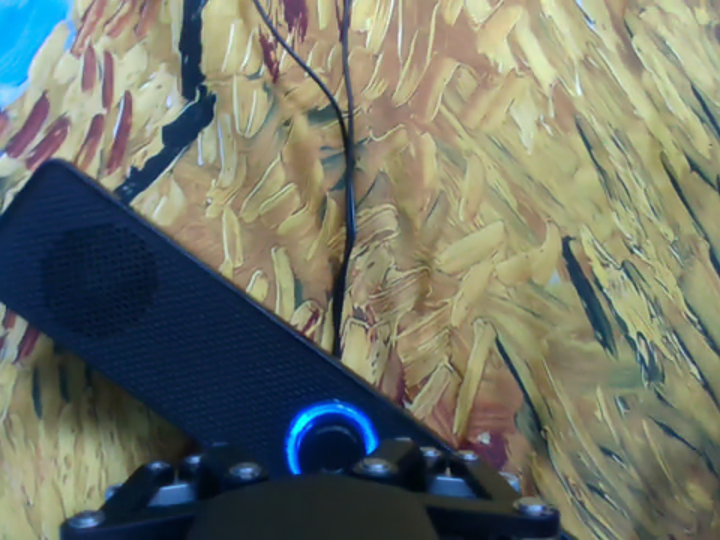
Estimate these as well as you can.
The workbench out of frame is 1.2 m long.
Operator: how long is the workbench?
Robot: 1.2 m
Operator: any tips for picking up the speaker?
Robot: grip across its narrow width, mind the cable
Operator: How far is the speaker at <138, 318> located from the point at <405, 185>? No need to be exact. Don't use digits.
Robot: Fifteen centimetres
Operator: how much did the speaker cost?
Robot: can't tell from the photo
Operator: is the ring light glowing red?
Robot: no, it's glowing blue
